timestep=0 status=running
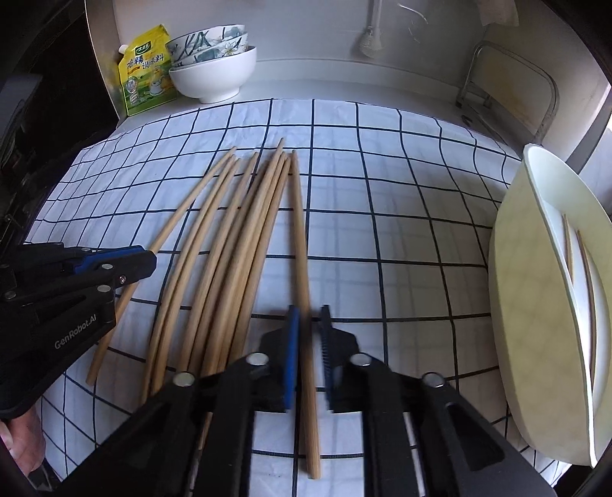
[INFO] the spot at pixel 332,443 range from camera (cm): 9.3
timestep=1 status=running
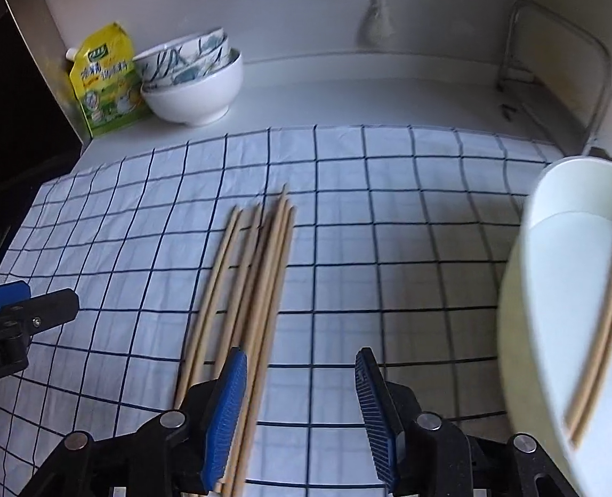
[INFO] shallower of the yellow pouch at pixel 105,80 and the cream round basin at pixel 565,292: cream round basin
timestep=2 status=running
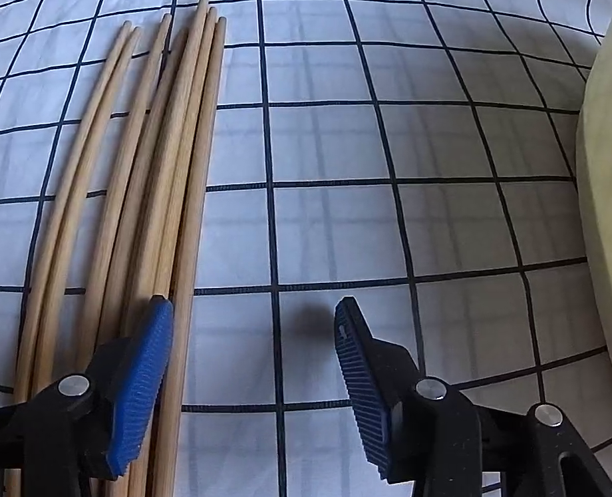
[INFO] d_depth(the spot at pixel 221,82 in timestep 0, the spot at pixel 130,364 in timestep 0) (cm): 13.0
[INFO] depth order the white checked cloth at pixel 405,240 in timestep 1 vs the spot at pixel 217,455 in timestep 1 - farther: white checked cloth at pixel 405,240 in timestep 1
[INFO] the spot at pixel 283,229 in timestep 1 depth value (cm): 26.6
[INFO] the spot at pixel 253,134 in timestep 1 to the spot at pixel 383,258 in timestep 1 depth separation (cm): 8.0
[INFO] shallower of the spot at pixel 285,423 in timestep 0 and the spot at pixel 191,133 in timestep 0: spot at pixel 285,423 in timestep 0
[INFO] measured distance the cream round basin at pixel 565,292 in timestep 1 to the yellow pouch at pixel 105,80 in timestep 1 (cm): 62.0
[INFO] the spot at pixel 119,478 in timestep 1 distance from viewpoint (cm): 5.5
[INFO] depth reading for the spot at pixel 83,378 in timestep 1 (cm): 20.7
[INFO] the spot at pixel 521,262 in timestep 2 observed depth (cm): 14.3
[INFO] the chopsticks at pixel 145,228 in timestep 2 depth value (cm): 13.0
